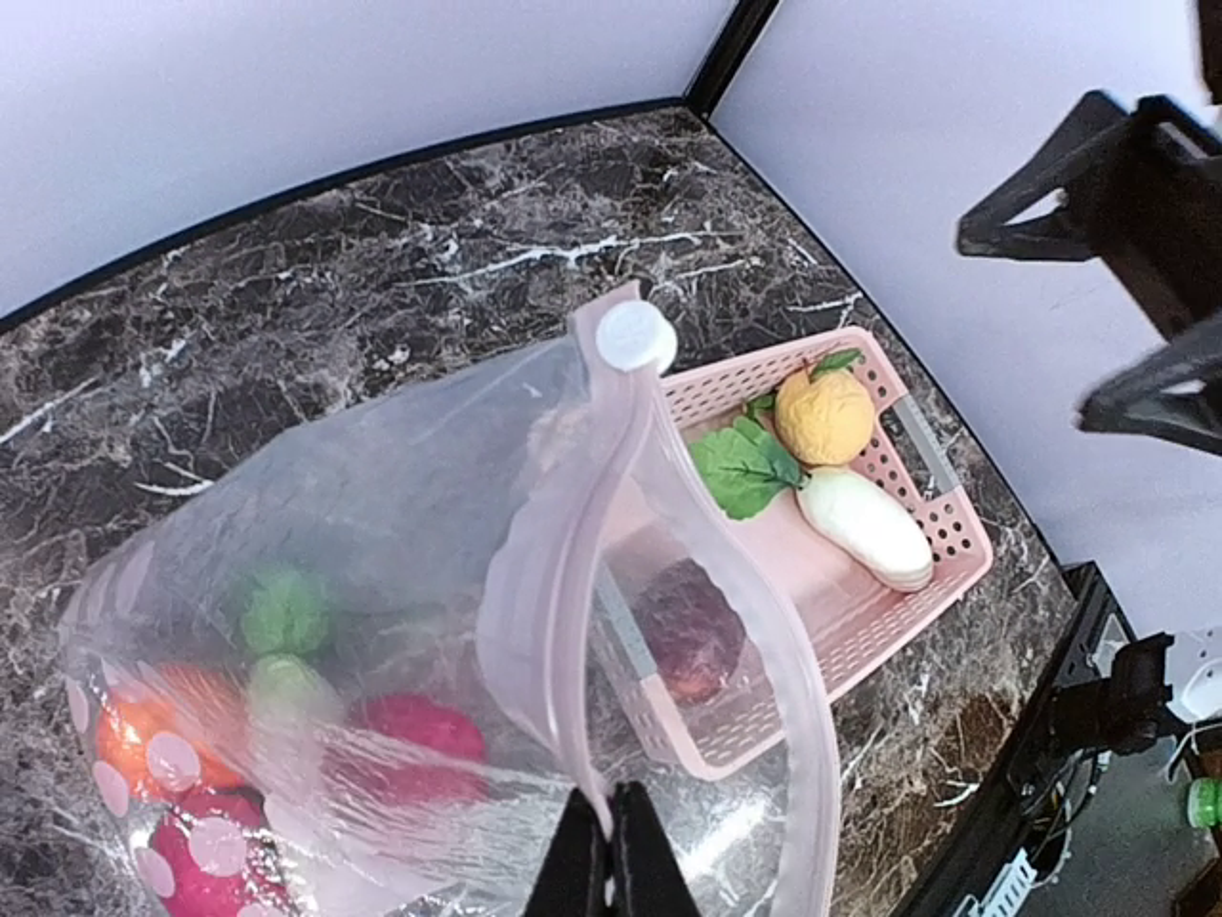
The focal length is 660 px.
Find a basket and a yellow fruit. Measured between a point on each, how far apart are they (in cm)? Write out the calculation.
Basket: at (860, 621), depth ≈ 44.4 cm
Yellow fruit: at (825, 415), depth ≈ 44.2 cm
Difference across the image ≈ 15.3 cm
Depth difference = 44.4 − 44.2 = 0.2 cm
Total distance = √(difference across the image² + depth difference²) = √(15.3² + 0.2²) = 15.3 cm
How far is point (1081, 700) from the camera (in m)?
0.442
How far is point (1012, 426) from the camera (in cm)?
62.1
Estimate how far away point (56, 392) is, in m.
0.333
